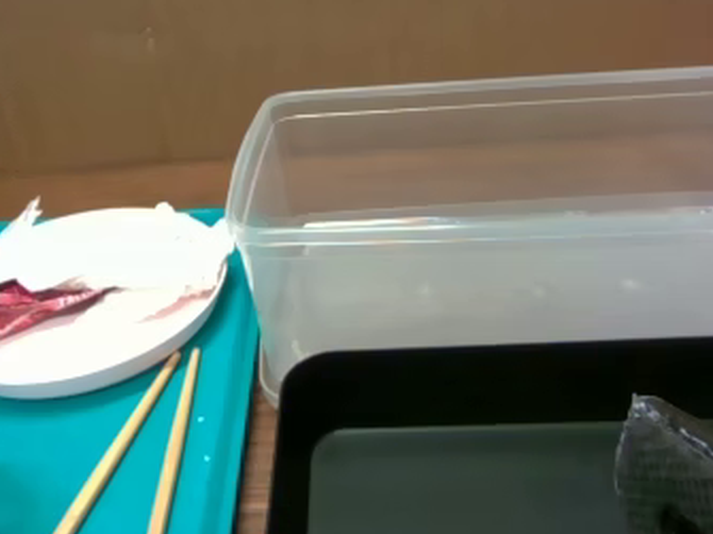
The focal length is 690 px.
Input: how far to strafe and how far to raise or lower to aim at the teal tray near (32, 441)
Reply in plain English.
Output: Move 12.6 centimetres to the left and 18.7 centimetres down.
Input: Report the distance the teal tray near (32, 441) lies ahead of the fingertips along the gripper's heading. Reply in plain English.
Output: The teal tray near (32, 441): 18.2 centimetres.
